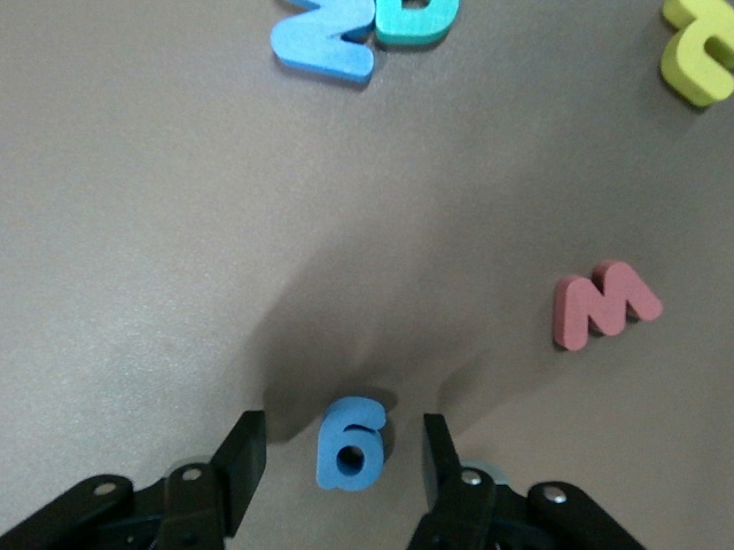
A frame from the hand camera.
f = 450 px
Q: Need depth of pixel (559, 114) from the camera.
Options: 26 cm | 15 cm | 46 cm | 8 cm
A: 15 cm
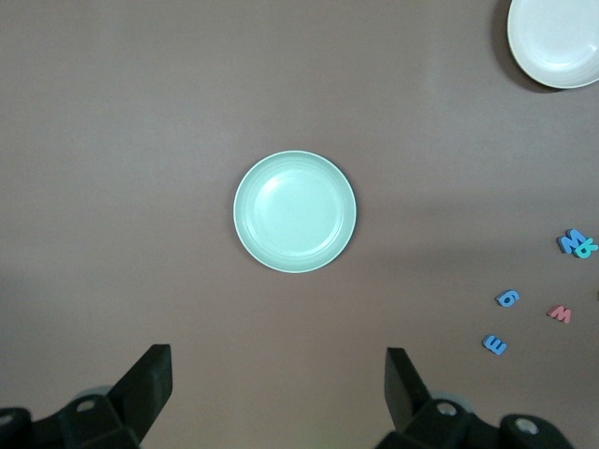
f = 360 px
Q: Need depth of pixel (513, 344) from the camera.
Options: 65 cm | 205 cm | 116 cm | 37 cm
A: 65 cm
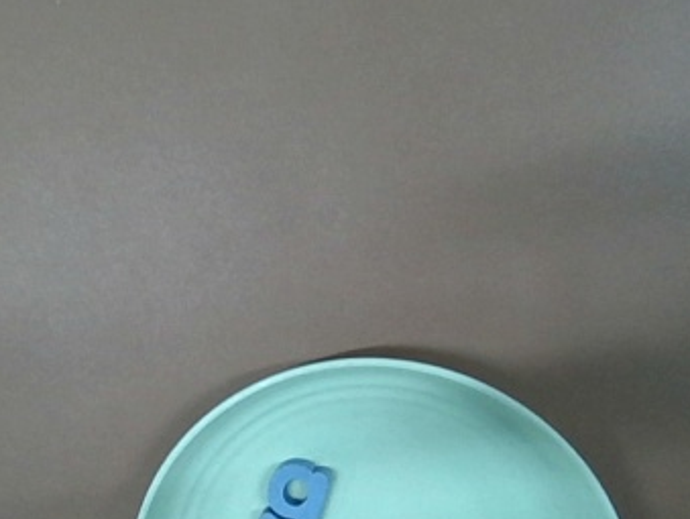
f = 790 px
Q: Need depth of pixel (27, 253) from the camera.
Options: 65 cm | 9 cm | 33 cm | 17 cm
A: 33 cm
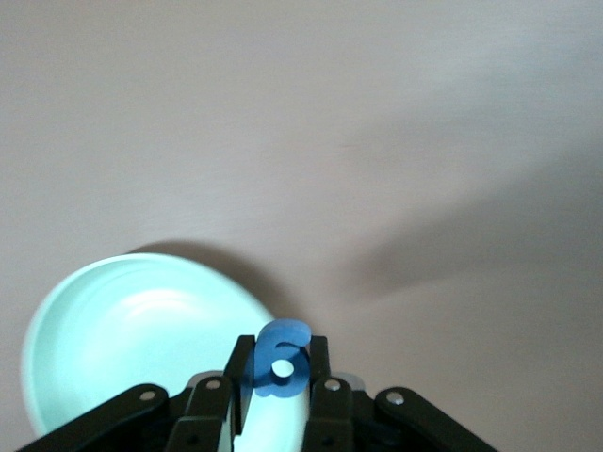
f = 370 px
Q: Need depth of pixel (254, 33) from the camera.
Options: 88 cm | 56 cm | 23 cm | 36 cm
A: 23 cm
